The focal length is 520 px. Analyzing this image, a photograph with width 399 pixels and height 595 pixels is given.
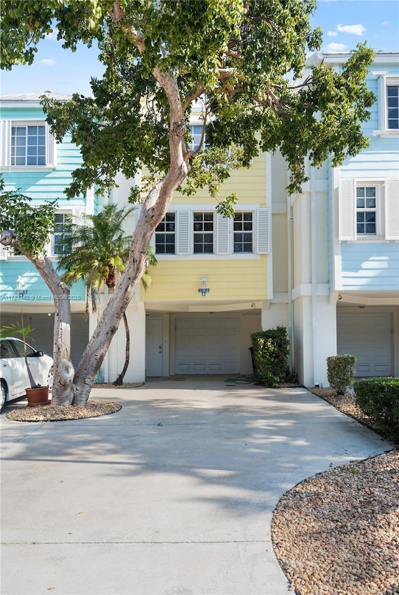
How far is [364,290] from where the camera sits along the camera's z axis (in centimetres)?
1345

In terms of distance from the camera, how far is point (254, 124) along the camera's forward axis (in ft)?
36.3

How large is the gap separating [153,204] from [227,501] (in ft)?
21.9

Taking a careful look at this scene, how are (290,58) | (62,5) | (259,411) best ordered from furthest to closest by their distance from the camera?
(259,411)
(290,58)
(62,5)

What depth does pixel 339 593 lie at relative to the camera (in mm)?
3479

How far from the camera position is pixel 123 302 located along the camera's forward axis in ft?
35.3

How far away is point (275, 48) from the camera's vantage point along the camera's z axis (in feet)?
28.6

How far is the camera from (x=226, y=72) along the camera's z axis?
9.46 metres

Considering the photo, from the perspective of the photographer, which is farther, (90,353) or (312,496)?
(90,353)

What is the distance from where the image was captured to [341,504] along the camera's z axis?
5.03 m

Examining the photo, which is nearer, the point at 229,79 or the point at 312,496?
the point at 312,496

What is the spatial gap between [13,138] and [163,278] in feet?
20.7

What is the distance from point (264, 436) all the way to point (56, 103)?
823 centimetres

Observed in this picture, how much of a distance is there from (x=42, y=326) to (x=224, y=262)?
8.02 meters

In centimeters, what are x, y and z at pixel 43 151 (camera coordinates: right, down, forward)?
(-476, -446, 1580)

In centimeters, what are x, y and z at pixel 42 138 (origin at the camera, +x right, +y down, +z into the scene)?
(-481, -485, 1584)

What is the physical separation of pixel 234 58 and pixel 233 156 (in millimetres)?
3130

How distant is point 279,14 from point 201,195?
23.9 feet

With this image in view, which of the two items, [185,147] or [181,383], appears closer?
[185,147]

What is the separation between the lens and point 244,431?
870cm

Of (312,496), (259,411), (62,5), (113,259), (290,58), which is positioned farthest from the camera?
(113,259)

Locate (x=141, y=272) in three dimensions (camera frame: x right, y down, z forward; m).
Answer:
(-1.20, -0.53, 10.79)

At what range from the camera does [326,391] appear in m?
13.3
